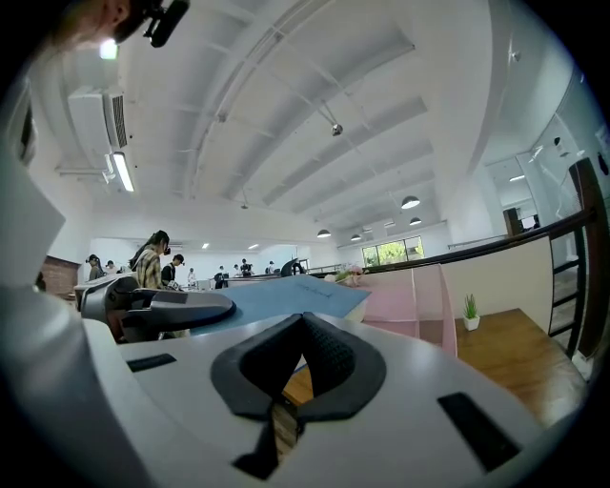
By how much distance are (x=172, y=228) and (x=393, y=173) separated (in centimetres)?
669.6

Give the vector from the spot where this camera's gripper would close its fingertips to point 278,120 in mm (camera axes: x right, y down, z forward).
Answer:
(-458, -2230, 2024)

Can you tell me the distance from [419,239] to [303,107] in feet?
19.530

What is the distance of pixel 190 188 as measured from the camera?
9.911ft

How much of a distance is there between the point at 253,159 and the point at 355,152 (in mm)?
2463

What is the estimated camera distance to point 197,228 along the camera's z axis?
12.420 ft

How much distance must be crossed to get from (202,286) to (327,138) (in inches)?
173.55

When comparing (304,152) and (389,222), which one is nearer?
(304,152)

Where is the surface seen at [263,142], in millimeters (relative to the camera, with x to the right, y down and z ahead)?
(-849, -2040, 2580)

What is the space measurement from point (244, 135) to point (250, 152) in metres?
0.462

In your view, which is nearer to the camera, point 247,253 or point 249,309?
point 249,309

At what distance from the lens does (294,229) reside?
218.39 inches

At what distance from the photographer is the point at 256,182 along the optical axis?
3877 millimetres

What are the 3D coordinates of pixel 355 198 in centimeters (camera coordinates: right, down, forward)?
(187.9, -153.8, 496.3)

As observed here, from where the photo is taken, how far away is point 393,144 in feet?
8.964

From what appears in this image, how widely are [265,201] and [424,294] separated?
502.7 centimetres

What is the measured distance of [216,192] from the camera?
3798 mm

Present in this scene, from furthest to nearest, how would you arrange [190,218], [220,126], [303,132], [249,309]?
[190,218], [303,132], [220,126], [249,309]

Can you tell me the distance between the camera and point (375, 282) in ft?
2.008

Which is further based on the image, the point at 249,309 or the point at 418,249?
the point at 418,249

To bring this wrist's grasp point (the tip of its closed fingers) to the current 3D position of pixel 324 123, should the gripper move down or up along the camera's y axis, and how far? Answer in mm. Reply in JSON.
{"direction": "up", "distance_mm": 2316}

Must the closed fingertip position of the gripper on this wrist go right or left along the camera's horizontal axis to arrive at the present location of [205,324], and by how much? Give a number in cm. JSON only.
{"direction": "left", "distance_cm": 8.0}

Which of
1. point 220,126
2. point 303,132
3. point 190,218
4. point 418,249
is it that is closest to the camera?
point 220,126

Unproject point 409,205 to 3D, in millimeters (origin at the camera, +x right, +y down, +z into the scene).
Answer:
(2606, -880, 3055)

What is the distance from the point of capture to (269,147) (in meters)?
2.654

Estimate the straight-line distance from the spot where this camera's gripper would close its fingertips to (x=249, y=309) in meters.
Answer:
0.063

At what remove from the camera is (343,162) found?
3406 millimetres
